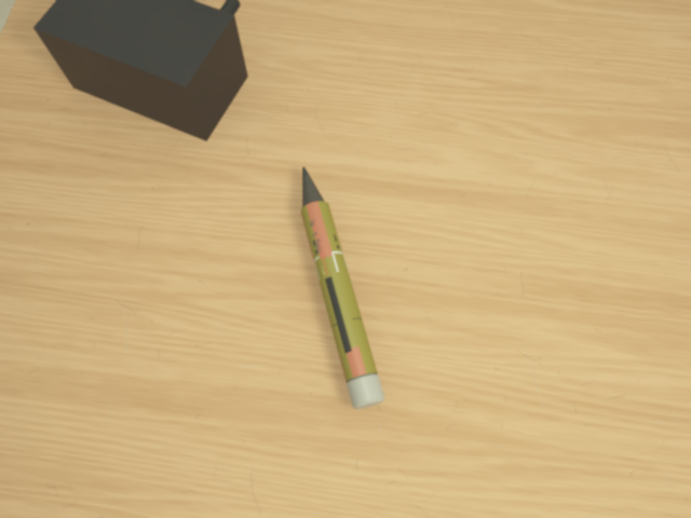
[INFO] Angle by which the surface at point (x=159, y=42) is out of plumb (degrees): 90
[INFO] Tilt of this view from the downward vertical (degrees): 22
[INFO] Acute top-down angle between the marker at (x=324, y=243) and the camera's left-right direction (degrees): 75
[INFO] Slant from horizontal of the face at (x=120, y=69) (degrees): 90
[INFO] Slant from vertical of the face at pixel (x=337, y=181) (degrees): 90
